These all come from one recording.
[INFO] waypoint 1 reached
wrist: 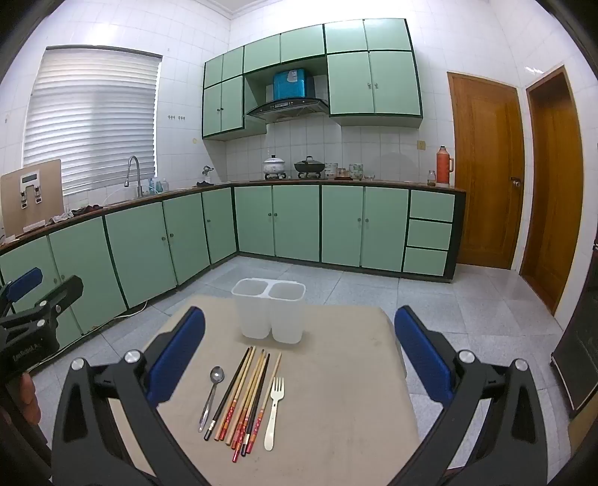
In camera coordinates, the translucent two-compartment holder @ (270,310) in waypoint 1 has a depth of 0.5 metres.
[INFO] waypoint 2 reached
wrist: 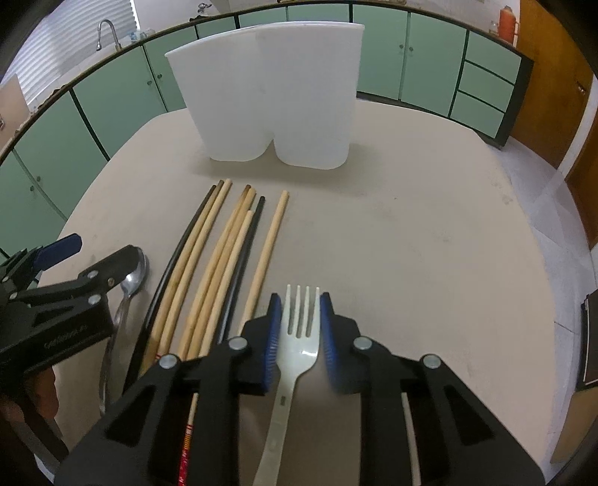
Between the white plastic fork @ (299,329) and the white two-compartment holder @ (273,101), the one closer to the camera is the white plastic fork.
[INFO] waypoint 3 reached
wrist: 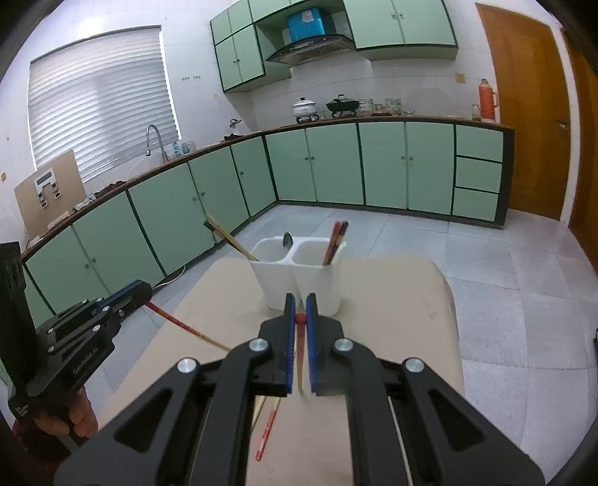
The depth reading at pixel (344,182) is 1.9 metres.
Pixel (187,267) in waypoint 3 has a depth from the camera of 1.6 metres.
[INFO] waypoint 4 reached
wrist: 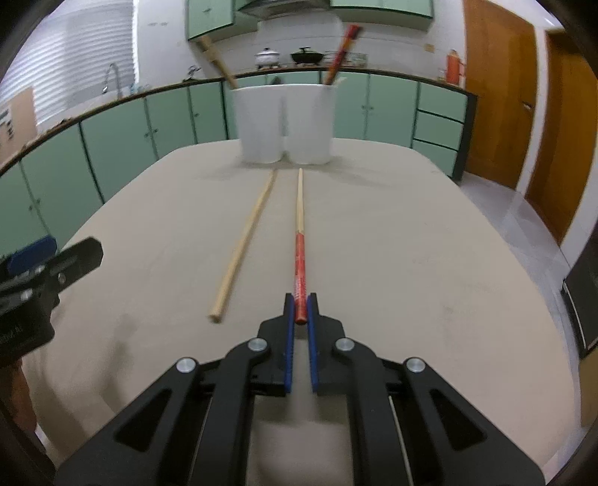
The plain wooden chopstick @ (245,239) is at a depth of 0.2 metres.
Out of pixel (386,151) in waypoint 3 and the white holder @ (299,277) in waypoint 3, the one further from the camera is pixel (386,151) in waypoint 3.
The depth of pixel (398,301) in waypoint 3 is 0.4 metres.
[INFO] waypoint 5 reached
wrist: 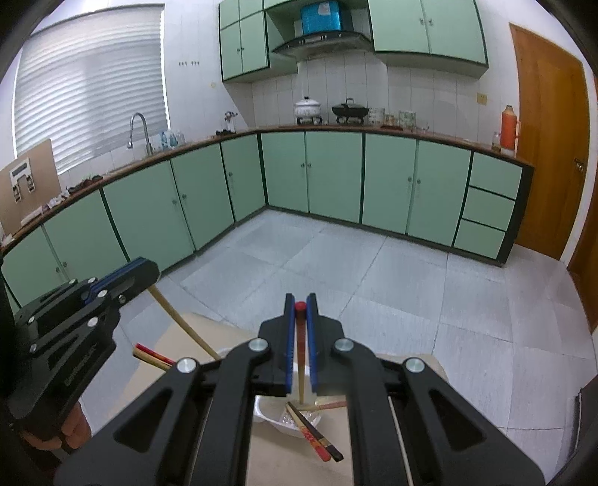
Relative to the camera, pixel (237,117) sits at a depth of 2.1 metres.
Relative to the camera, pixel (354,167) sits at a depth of 1.5 metres.
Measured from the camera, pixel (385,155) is 1.4 metres away.
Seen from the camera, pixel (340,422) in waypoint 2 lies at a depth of 0.1 metres.
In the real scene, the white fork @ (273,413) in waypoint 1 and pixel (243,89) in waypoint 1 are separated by 2.6 metres, point to point.
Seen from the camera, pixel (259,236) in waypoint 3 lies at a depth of 1.8 metres.
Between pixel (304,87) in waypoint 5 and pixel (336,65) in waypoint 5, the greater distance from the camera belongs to pixel (304,87) in waypoint 5.
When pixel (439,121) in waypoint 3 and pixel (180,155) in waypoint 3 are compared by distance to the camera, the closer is pixel (439,121) in waypoint 3.
